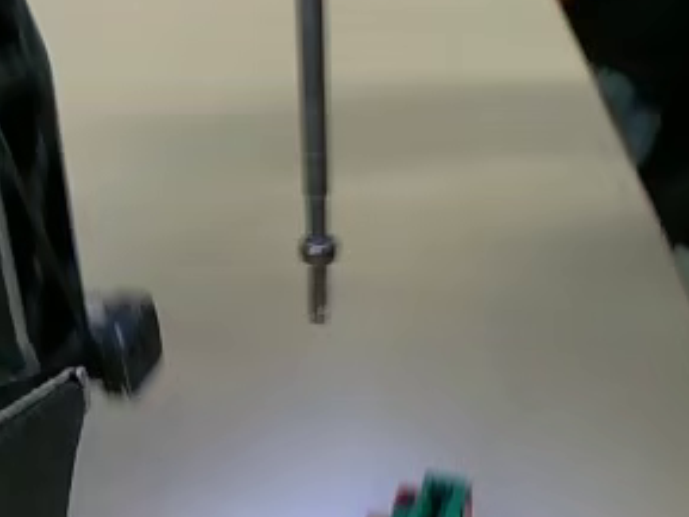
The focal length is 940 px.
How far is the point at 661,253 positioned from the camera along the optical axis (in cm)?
26.7

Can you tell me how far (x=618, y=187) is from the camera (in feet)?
0.998

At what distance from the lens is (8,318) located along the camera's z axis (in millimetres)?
105

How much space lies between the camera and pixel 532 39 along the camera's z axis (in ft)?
1.429

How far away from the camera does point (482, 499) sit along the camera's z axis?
184 mm

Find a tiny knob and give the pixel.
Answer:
(315, 258)

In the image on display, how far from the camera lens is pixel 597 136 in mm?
339

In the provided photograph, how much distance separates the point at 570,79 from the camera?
1.278 ft
